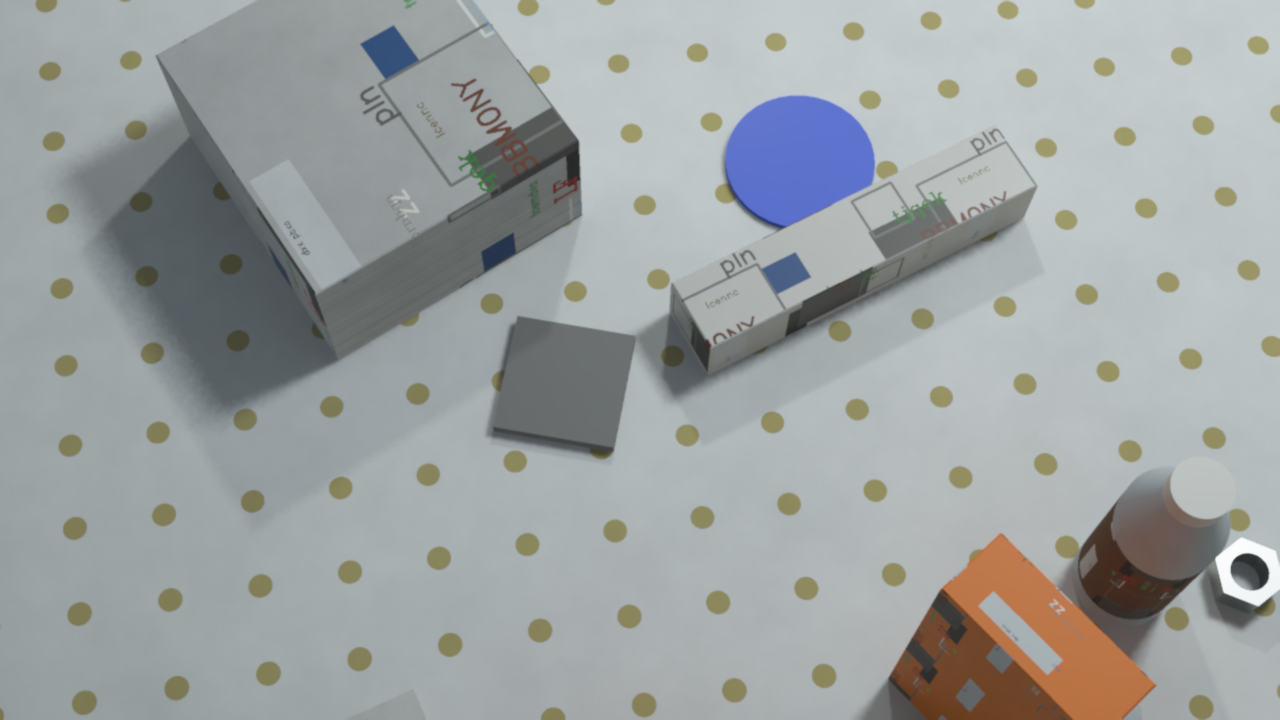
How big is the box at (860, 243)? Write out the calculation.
True span: about 21.2 cm
Edges: (682, 332), (1021, 163)
Apparent span = sqrt((1021 - 682)^2 + (332 - 163)^2) = 379 px
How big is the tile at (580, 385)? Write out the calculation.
True span: about 6.6 cm
Edges: (505, 373), (624, 393)
Apparent span = sqrt((624 - 505)^2 + (393 - 373)^2) = 121 px
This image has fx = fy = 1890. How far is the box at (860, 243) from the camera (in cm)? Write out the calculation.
Depth = focal length * true span / apparent span = 1890 * 21.2 / 379 = 105.7 cm
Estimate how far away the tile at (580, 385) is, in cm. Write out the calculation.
Depth = focal length * true span / apparent span = 1890 * 6.6 / 121 = 103.1 cm
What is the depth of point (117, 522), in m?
1.01
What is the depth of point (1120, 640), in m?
0.99
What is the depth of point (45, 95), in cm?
111.0
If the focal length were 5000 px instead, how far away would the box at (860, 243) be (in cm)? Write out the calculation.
Depth = focal length * true span / apparent span = 5000 * 21.2 / 379 = 279.7 cm
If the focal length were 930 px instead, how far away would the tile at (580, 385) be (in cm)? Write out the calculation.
Depth = focal length * true span / apparent span = 930 * 6.6 / 121 = 50.7 cm
